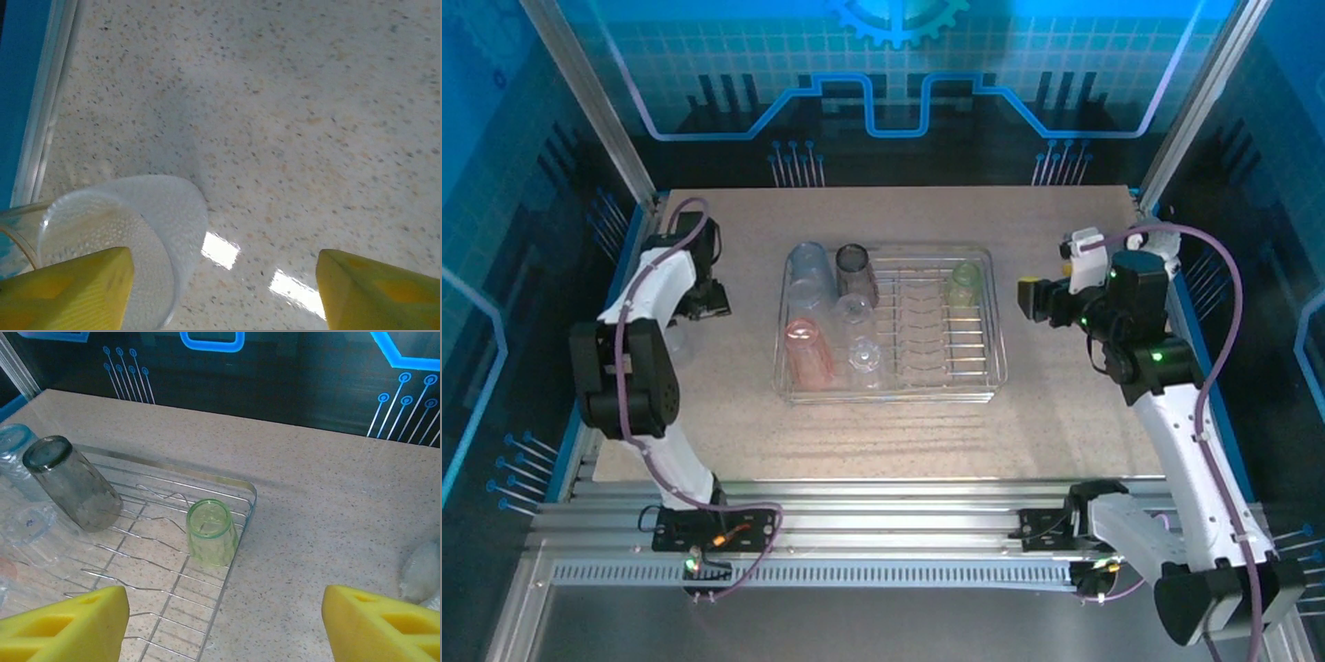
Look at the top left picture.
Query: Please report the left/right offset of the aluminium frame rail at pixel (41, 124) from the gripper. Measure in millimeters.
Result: For the aluminium frame rail at pixel (41, 124): 147mm left.
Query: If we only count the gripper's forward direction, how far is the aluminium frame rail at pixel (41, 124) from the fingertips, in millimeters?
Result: 134mm along the approach axis.
